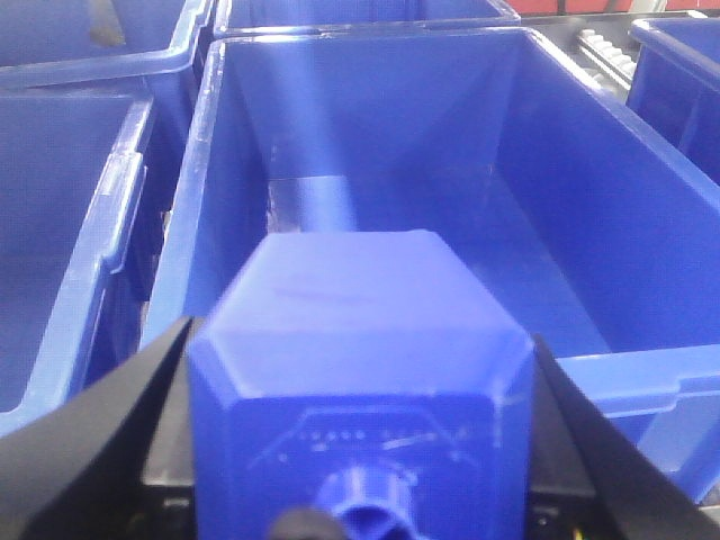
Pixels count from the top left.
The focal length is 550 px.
Which one is less deep in the scene, the deep blue bin at (585, 372) or the spot at (677, 75)? deep blue bin at (585, 372)
Taking 15 in as the threshold, is the spot at (239, 153) beyond it from the camera? Reply YES or NO. YES.
Which is farther away in this picture, the spot at (597, 55) or the spot at (443, 226)? spot at (597, 55)
Which lies at a shorter distance from the camera: the spot at (353, 296) or the spot at (20, 259)? spot at (353, 296)
What is the depth value of the spot at (213, 77)? (Unit: inches) A rough figure will do. Digits only. 21
